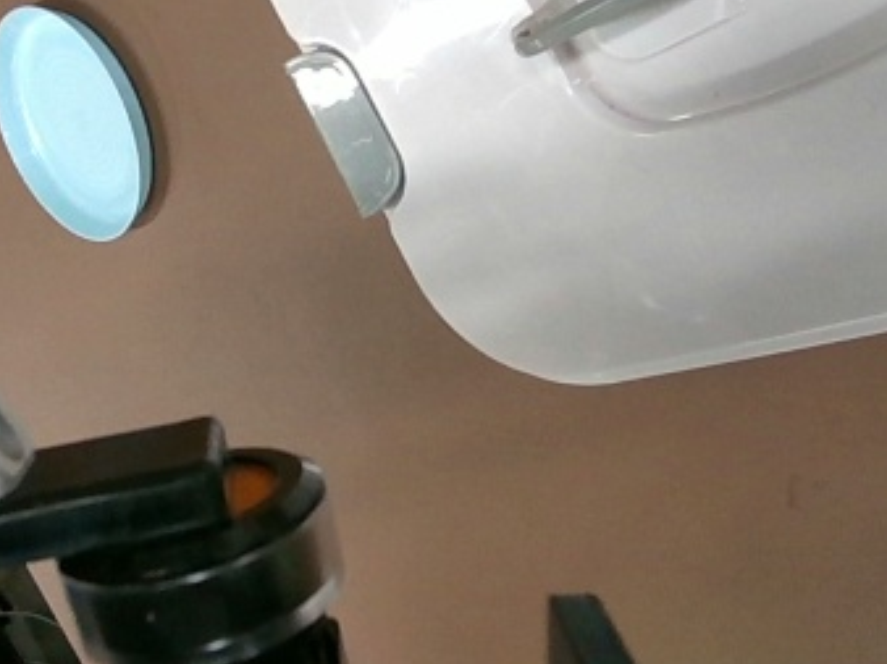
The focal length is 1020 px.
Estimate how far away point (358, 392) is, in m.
0.68
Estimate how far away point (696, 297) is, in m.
0.32
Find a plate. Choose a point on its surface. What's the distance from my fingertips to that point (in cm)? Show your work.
Where the fingertips would meet: pixel (267, 620), depth ≈ 16.4 cm
Plate: pixel (69, 108), depth ≈ 76.7 cm
Ahead = object depth − fingertip depth = 76.7 − 16.4 = 60.3 cm
Right of the fingertips ≈ -18.9 cm
Down from the fingertips ≈ -16.7 cm
Distance = √(ahead² + right² + down²) = √(60.3² + (-18.9)² + (-16.7)²) = 65.4 cm
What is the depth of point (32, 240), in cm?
90.3
